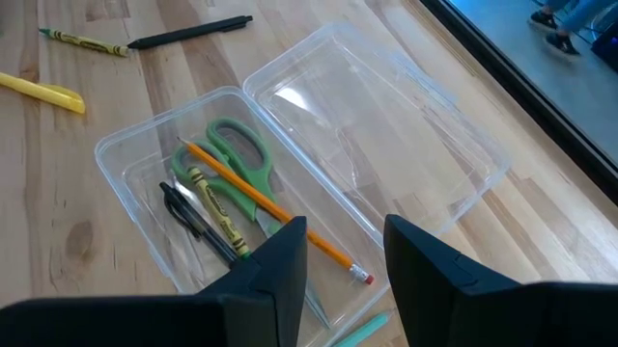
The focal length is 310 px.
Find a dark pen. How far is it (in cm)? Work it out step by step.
Pixel: (235, 23)
Edge pixels: (129, 47), (252, 19)
Apparent span = sqrt((252 - 129)^2 + (47 - 19)^2) = 126 px
Physical span ≈ 14.5 cm
Depth = focal length * physical span / apparent span = 310 * 14.5 / 126 = 35.7 cm
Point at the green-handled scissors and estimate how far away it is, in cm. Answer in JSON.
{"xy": [235, 140], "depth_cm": 28.5}
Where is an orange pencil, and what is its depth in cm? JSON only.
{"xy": [277, 212], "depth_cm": 24.9}
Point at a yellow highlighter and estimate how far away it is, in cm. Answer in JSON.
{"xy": [54, 94], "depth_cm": 27.5}
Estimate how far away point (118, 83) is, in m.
0.306
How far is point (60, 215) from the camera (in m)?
0.231
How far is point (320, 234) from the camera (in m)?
0.256
